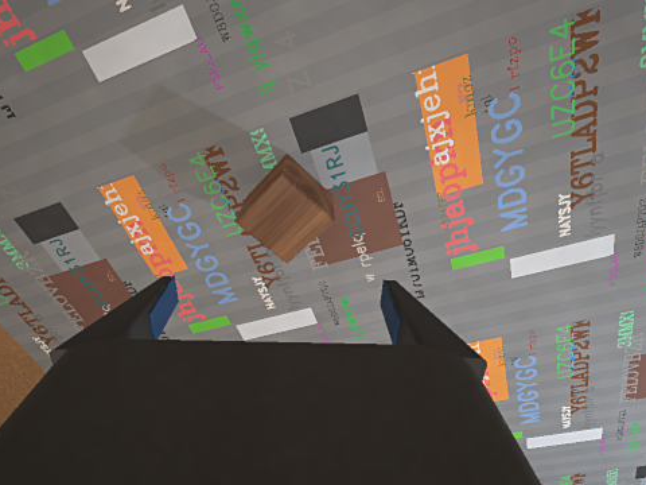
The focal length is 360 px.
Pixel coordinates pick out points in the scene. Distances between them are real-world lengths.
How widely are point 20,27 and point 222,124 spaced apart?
148 millimetres

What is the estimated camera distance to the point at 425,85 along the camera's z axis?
0.843 feet

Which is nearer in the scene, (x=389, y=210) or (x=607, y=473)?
(x=389, y=210)

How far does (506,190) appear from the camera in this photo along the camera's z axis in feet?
0.971

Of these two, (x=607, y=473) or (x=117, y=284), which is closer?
(x=117, y=284)

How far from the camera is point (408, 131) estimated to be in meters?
0.272

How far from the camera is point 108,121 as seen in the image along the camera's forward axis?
263mm

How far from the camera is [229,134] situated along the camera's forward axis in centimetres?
27.0

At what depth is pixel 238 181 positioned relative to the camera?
288mm

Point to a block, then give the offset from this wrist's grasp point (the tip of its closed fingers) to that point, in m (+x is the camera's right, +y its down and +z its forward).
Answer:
(287, 209), offset (-0.005, -0.044, 0.084)

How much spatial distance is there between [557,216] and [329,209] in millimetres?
191

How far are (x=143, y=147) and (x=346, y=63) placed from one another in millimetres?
166

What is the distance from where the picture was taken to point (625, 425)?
17.18 inches

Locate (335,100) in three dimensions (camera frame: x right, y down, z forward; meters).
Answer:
(0.008, -0.102, 0.260)

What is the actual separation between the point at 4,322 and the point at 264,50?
15.23 inches

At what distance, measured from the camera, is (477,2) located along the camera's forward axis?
0.768 feet

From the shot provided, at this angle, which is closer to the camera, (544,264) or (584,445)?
(544,264)

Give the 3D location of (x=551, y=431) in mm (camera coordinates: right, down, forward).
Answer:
(263, 220, 443)
